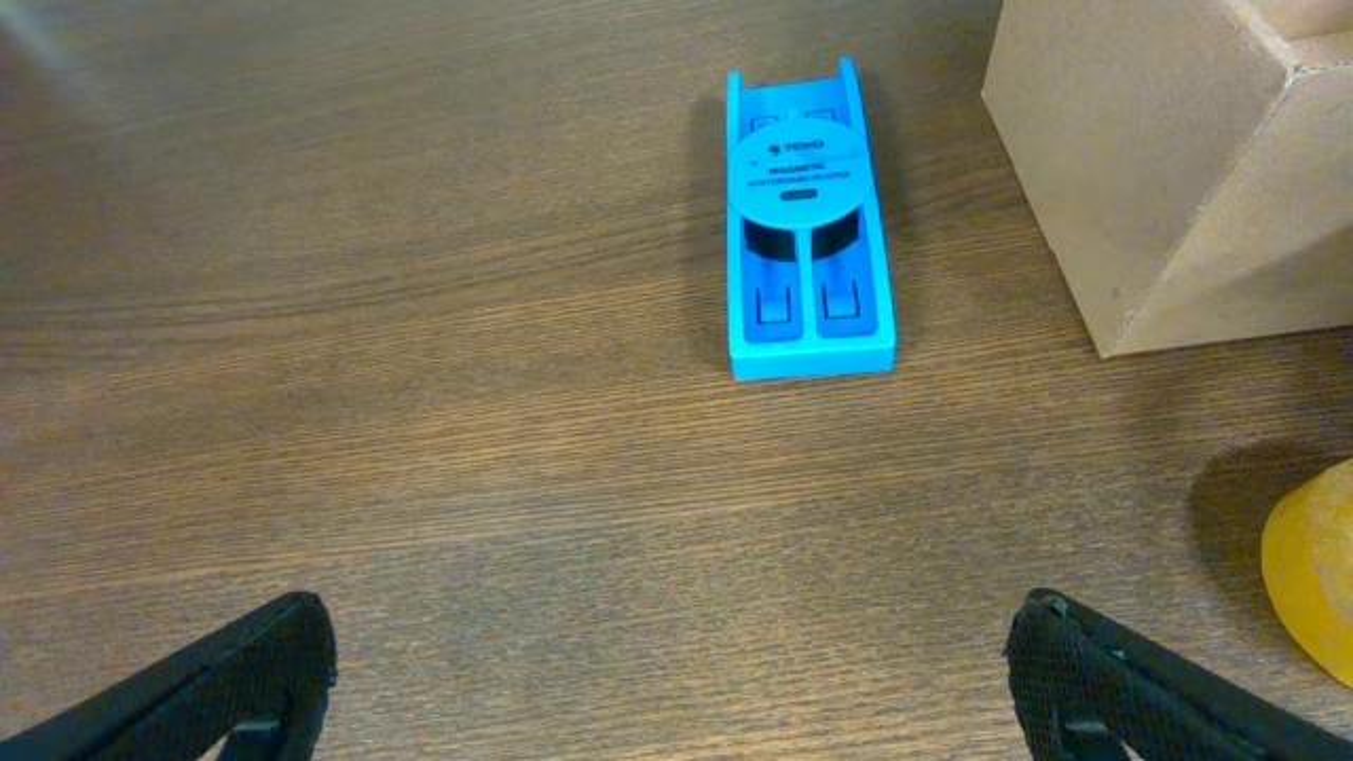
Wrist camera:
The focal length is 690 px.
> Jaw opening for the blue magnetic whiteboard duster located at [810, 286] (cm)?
5.0 centimeters
